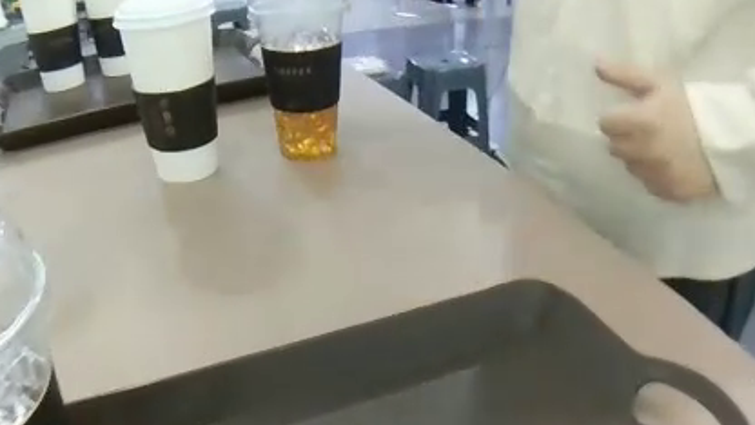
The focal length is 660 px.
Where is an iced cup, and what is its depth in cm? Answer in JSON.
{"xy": [298, 0], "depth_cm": 53.2}
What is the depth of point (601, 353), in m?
0.346
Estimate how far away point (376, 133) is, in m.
0.671
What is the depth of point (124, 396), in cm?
33.2
